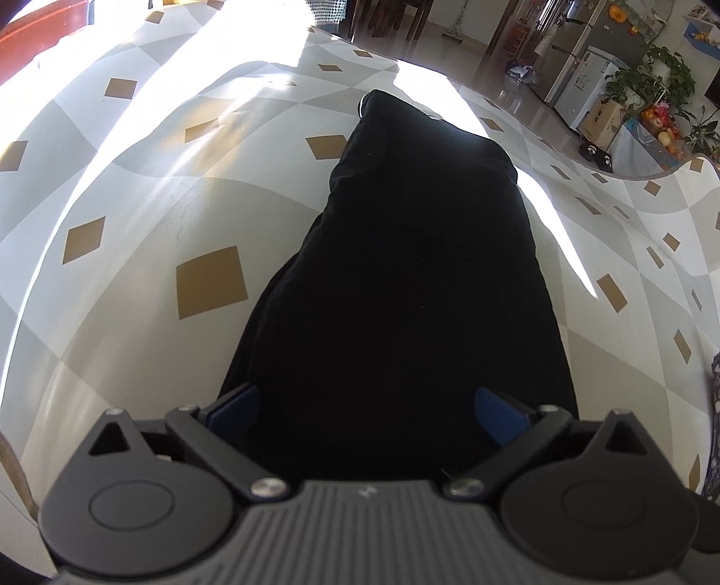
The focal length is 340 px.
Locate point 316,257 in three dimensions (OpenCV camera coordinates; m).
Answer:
(-0.027, -0.028, 0.176)

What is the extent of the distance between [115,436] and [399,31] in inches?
128.75

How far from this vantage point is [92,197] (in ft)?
0.772

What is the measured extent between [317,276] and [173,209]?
15.3 cm

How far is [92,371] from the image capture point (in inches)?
5.82

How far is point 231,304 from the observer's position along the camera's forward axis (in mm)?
181

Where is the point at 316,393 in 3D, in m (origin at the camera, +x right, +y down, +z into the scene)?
(-0.023, 0.037, 0.147)

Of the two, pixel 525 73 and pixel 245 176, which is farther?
pixel 525 73

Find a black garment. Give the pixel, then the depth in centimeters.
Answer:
(419, 279), 19.3 centimeters

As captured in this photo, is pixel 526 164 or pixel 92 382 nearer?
pixel 92 382

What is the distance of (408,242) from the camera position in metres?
0.200

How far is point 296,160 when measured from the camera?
0.274 m

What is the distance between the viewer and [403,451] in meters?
0.140

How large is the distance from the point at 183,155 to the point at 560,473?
37.9 centimetres

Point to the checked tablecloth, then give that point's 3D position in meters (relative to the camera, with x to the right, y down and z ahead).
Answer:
(135, 288), at (-0.152, -0.015, 0.182)

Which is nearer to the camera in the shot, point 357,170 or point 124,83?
point 357,170

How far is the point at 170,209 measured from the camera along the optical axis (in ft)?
0.748

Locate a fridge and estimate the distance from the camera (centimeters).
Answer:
[585,90], 166.0 centimeters

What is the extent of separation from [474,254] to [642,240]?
1.571 feet

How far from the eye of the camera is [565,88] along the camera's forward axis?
77.25 inches
